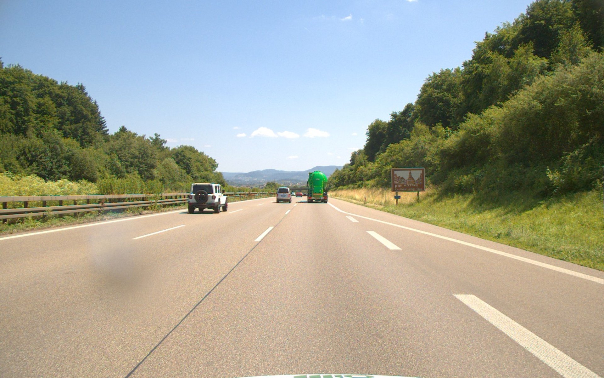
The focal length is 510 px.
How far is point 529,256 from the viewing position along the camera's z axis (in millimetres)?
12146

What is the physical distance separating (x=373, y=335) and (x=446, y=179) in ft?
141

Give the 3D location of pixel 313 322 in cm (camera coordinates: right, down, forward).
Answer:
(7, 152, 593)

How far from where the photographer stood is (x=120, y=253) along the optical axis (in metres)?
12.1

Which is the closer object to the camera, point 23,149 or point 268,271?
point 268,271

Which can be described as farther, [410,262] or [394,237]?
[394,237]

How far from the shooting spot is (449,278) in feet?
29.5

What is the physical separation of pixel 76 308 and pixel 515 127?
31.5 m

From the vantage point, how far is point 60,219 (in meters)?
20.9

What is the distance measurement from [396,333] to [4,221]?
17.9 metres

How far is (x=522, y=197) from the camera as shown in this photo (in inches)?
1020

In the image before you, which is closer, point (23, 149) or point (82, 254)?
point (82, 254)

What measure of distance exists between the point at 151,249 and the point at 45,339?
7.78m

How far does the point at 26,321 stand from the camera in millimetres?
5968

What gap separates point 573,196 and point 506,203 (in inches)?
218

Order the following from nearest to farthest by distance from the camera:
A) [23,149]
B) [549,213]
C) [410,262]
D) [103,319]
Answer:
[103,319] < [410,262] < [549,213] < [23,149]

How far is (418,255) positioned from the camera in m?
12.2

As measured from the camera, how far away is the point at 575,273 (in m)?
9.60

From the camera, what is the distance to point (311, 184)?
6351 centimetres

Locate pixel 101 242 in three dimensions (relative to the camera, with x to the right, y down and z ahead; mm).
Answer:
(-5835, 1538, 14445)

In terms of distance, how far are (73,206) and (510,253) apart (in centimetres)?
1901

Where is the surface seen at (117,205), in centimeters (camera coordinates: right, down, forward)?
(-1004, 99, 2693)

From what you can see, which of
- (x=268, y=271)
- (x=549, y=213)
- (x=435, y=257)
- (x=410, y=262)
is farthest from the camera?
(x=549, y=213)
